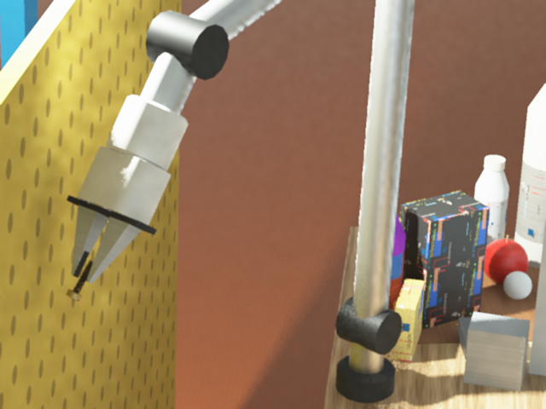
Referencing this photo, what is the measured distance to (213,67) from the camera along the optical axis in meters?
1.708

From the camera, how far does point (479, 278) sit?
2.349m

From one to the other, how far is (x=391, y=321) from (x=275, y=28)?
11.243 ft

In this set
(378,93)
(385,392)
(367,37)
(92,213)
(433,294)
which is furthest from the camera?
(367,37)

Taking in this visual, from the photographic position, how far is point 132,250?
2.250 metres

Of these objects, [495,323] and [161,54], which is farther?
[495,323]

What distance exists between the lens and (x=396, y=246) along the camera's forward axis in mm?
2259

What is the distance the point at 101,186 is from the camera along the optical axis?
5.525ft

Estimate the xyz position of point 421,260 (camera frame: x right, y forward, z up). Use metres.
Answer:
(0.199, 2.294, -0.075)

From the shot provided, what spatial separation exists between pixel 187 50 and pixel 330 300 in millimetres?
2097

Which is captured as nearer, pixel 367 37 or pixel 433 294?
pixel 433 294

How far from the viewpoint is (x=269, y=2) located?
1761 millimetres

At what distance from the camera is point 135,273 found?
2.285m

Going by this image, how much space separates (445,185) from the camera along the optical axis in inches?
171.03

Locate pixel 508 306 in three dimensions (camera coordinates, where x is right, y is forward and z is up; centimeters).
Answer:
(33.0, 240.0, -14.3)

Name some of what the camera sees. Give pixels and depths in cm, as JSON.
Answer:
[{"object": "bottle", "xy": [494, 195], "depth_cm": 252.1}]

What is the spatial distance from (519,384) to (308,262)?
1.742 metres

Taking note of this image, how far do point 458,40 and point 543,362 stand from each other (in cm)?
329.7
